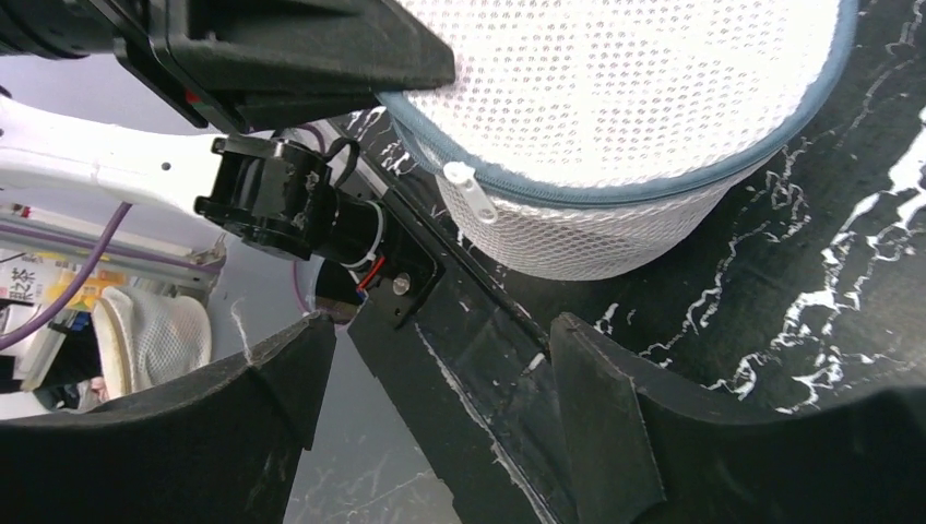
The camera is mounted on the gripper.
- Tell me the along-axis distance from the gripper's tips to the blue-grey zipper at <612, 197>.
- about 3.2 cm
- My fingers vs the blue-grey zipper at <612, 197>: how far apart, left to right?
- 5.6 cm to the right
